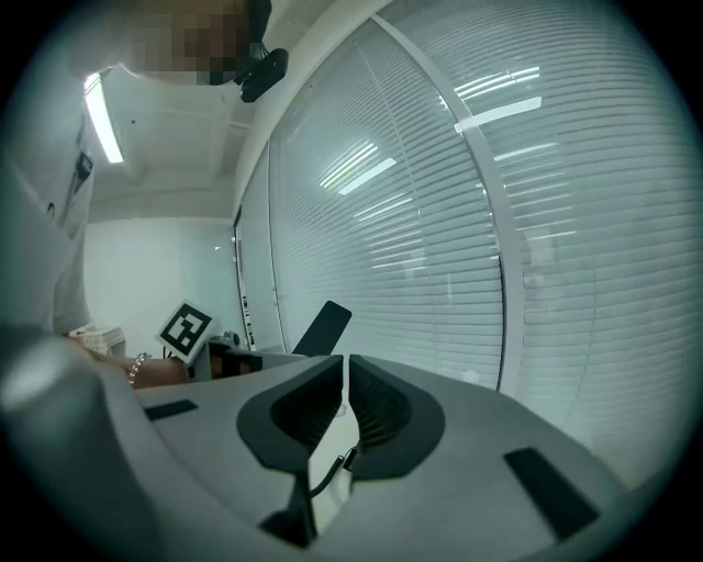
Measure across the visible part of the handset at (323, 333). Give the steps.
Real size ≈ 4.5 cm
Opposite edges: (311, 325), (336, 342)
Apparent size = √((336 − 311)² + (342 − 325)²) = 30 px
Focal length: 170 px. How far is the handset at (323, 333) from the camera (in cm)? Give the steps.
Distance = focal length × real size ÷ apparent size = 170 × 4.5 ÷ 30 = 25.5 cm
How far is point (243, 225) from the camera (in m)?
1.593
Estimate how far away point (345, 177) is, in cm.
50.5
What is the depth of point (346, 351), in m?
0.575
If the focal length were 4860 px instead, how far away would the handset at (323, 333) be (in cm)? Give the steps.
Distance = focal length × real size ÷ apparent size = 4860 × 4.5 ÷ 30 = 729.0 cm
